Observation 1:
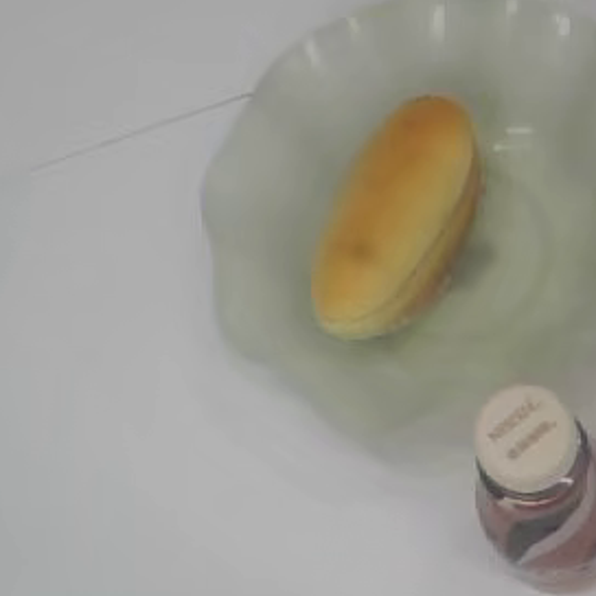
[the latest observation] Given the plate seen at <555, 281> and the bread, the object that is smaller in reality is the bread.
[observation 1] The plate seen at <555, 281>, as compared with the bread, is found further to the right in the image.
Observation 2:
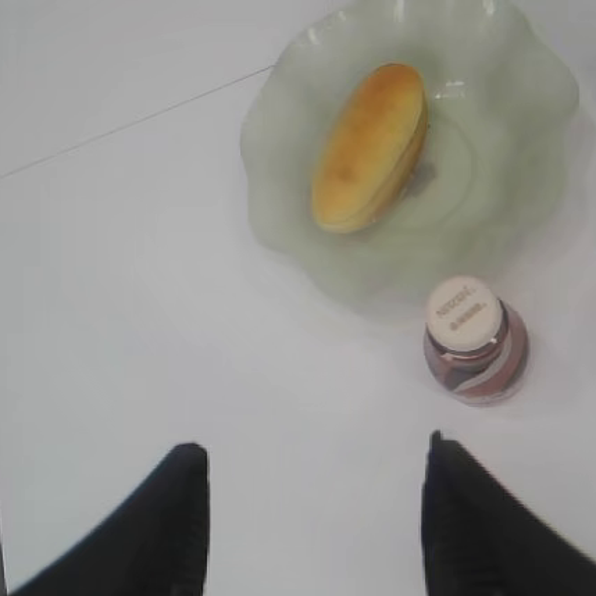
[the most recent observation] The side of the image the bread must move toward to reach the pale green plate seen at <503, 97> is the right.
